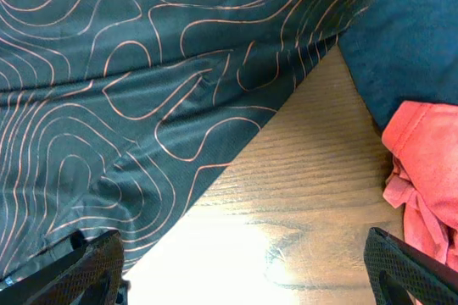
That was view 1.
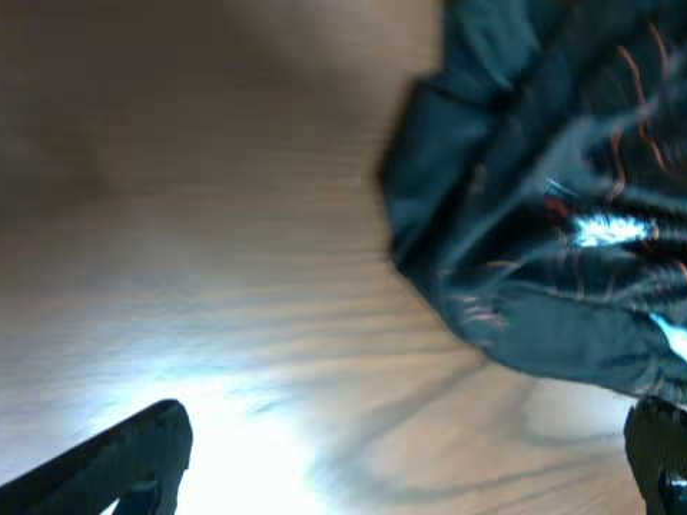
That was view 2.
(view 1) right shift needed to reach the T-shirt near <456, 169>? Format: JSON {"value": true}
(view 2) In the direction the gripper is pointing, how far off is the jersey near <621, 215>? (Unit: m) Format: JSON {"value_m": 0.180}
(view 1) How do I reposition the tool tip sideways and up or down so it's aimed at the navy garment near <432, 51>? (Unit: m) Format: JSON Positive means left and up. {"left_m": -0.158, "up_m": 0.053}
